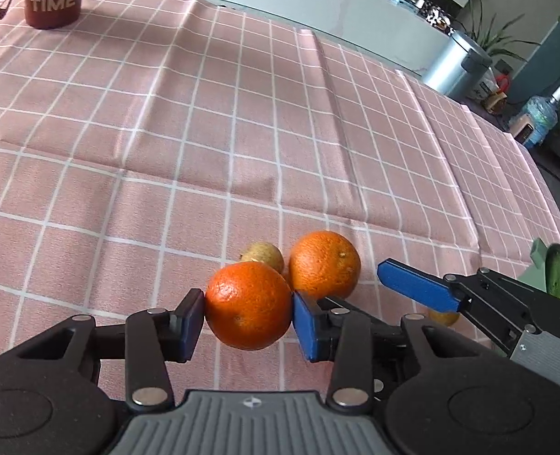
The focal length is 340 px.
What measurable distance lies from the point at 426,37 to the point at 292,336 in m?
1.881

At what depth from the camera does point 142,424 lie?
0.165ft

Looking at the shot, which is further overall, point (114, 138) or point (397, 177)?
point (397, 177)

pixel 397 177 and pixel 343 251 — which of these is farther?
pixel 397 177

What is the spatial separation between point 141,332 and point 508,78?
274.5cm

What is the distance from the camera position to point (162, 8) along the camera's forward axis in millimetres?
351

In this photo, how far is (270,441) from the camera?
50 millimetres

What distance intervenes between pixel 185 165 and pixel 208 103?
0.263 feet

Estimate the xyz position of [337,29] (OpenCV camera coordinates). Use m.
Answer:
(0.308, -0.983, 1.493)

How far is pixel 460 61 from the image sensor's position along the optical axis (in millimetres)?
1305

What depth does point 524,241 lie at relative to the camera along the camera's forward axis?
0.395 m

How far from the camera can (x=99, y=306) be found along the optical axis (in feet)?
0.540

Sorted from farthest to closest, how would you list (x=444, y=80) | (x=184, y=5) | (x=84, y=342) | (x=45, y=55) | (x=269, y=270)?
(x=444, y=80) → (x=184, y=5) → (x=45, y=55) → (x=269, y=270) → (x=84, y=342)

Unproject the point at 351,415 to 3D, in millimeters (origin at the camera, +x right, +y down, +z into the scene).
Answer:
(14, 36, 58)

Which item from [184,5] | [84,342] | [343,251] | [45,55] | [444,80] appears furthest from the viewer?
[444,80]

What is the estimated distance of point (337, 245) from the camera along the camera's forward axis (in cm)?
20.4

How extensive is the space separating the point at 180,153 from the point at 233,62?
0.154 m

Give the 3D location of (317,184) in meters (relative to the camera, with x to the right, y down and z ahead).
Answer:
(0.030, -0.035, 0.275)

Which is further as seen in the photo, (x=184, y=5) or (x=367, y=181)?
(x=184, y=5)

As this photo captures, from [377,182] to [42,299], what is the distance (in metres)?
0.287

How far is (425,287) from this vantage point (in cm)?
19.0

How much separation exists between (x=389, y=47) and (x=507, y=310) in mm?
1806

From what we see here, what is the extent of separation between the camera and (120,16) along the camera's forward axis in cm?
31.3
